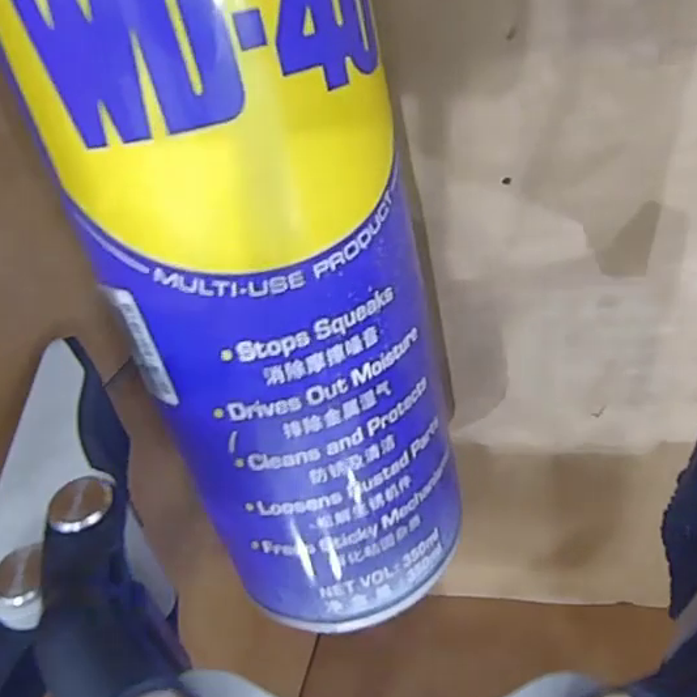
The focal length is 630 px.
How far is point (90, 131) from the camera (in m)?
0.09
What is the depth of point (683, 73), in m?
0.13
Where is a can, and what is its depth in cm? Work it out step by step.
Location: (215, 166)
Edges: (49, 161), (390, 93)
Size in pixels = √((390 - 49)² + (161 - 93)²) = 348 px
Actual size ≈ 5.6 cm
Depth = focal length × actual size / size in pixels = 630 × 5.6 / 348 = 10.1 cm
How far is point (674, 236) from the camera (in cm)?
15.0
